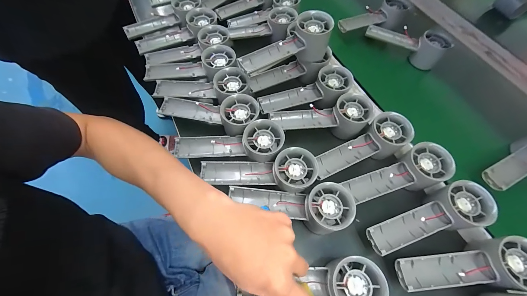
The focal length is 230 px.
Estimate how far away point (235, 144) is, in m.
0.308
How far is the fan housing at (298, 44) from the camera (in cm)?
36.3
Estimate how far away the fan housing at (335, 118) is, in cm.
36.1
